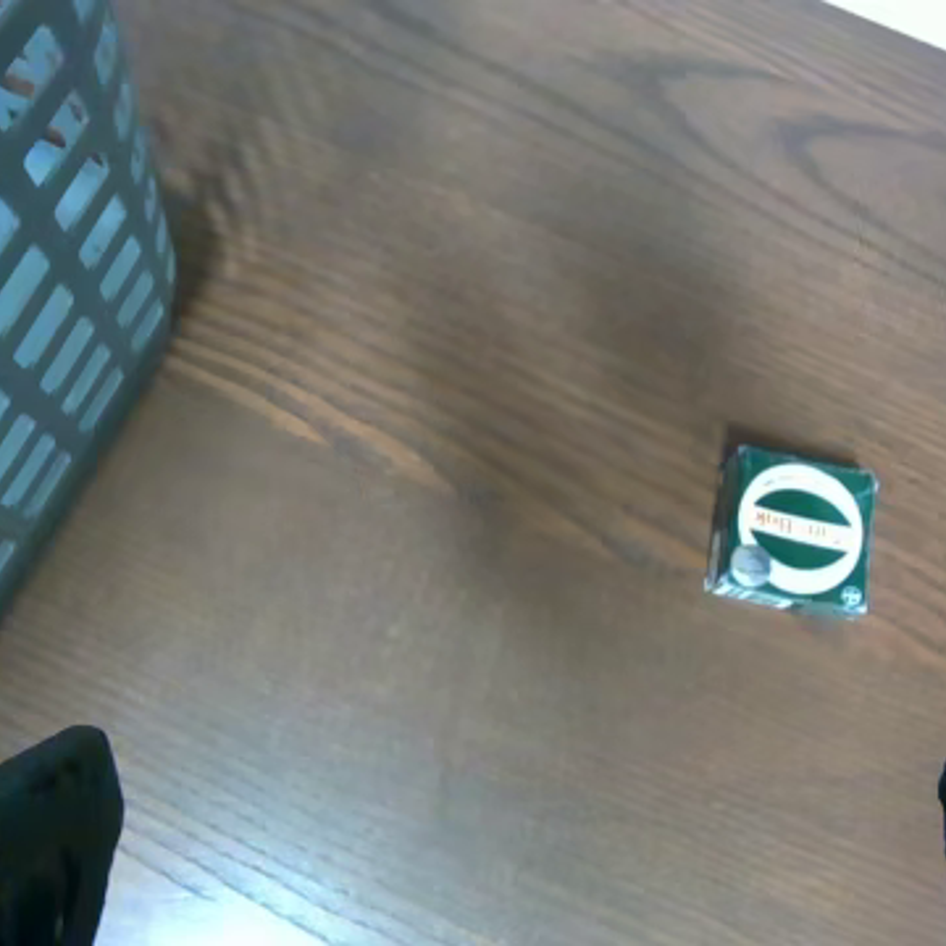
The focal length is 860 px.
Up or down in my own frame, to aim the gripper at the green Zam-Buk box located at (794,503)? You'd move down.
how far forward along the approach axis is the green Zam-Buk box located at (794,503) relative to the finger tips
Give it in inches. 10.0 in more.
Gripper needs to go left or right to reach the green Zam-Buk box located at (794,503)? That's right.
